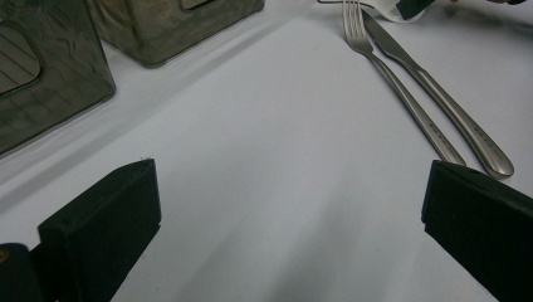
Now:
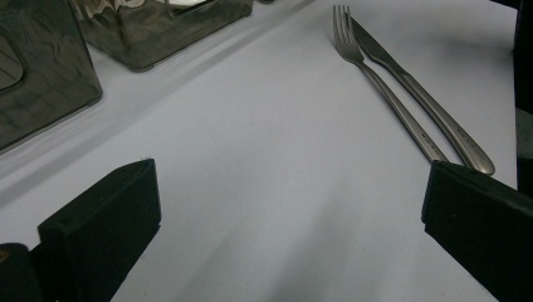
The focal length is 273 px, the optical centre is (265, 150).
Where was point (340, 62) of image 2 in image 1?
[351, 56]
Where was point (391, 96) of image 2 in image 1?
[406, 93]
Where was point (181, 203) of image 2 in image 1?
[192, 199]
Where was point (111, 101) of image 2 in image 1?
[124, 97]
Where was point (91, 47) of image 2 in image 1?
[105, 43]
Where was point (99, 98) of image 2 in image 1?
[113, 94]
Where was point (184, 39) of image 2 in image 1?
[196, 35]
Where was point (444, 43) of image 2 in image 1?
[462, 38]
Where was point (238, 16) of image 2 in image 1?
[250, 11]
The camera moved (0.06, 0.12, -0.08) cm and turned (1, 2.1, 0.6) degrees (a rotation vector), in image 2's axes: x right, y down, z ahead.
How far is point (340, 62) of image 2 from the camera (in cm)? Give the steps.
Match in image 1: (351, 56)
Lens distortion: small
With the camera's turn undone = (351, 56) rotated by (-1, -2.1, -0.6) degrees = (339, 61)
Parallax in x = 339 − 340 = -1 px, too small to triangulate
Estimated depth ≈ 24.7 cm
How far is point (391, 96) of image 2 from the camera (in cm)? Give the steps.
Match in image 1: (406, 93)
Lens distortion: small
With the camera's turn undone = (406, 93) rotated by (-1, -2.1, -0.6) degrees = (393, 98)
Parallax in x = 393 − 391 = 2 px, too small to triangulate
Estimated depth ≈ 21.8 cm
